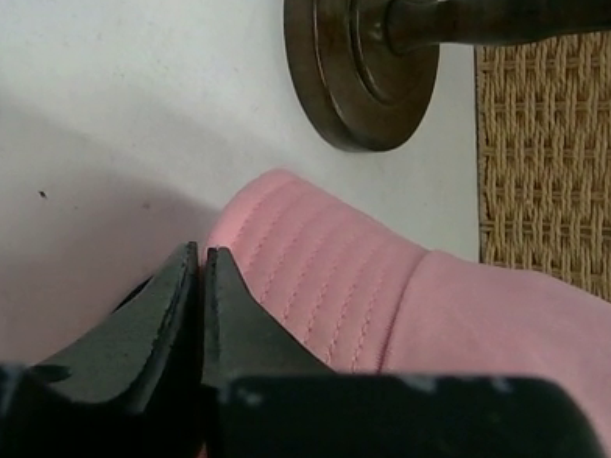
Depth to pixel x=586, y=28, please. Measure in millimetres.
Approximately 315 mm.

Find the distance between pixel x=586, y=28 and pixel x=557, y=239. Measure in millimetres.
269 mm or so.

How far is pixel x=195, y=197 from pixel x=148, y=374, in millimetres?
~221 mm

Out of pixel x=298, y=279 and pixel x=557, y=239, which is closer in?
Pixel x=298, y=279, by the look of it.

At what distance from the camera does pixel x=512, y=221 appear, in millimetres?
Estimated at 569 mm.

i need the depth for pixel x=195, y=197
Measure in millimetres.
Pixel x=195, y=197 sits about 289 mm away.

